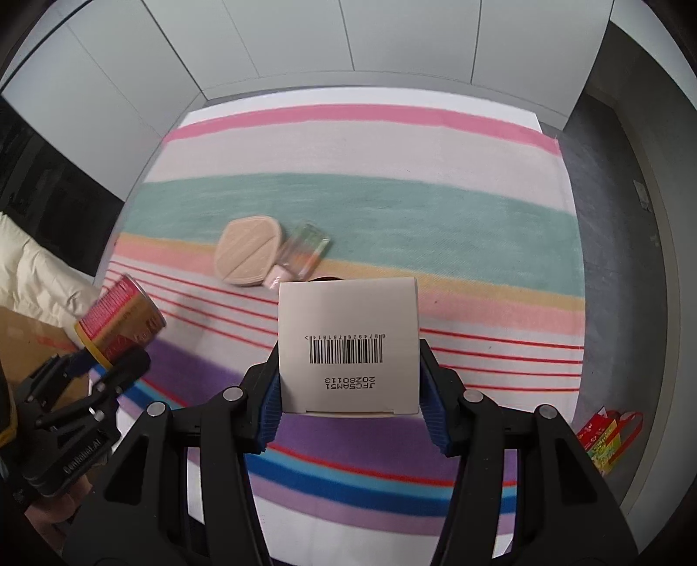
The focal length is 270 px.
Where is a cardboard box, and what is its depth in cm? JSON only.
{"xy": [347, 337], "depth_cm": 8.9}
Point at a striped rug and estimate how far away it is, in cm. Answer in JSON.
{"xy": [463, 203], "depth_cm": 21.4}
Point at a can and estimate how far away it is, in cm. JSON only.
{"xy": [124, 317], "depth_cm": 13.5}
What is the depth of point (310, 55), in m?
0.820
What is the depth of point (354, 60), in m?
0.814
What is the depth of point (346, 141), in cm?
25.5
